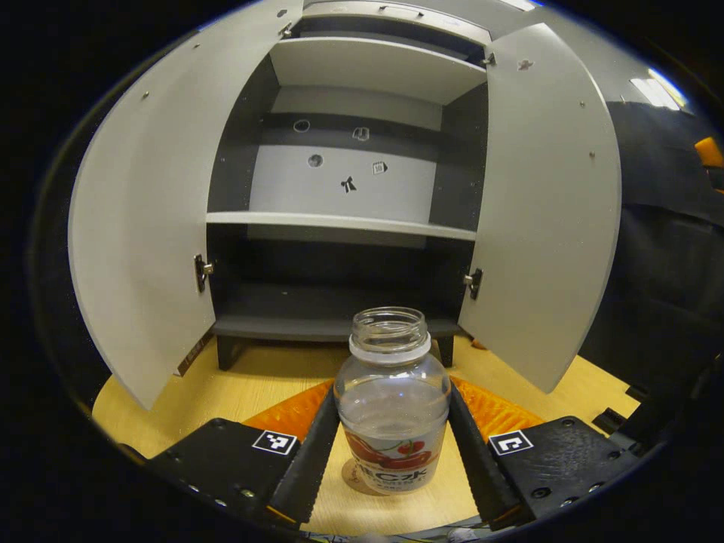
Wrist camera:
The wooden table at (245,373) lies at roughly 38.4 cm from the camera.
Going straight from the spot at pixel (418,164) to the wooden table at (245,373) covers 69.3 cm.
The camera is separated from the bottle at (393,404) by 9.3 cm.
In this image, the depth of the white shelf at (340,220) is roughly 33.2 cm.
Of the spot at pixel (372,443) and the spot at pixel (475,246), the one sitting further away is the spot at pixel (475,246).
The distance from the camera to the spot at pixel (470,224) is 42.7 cm.
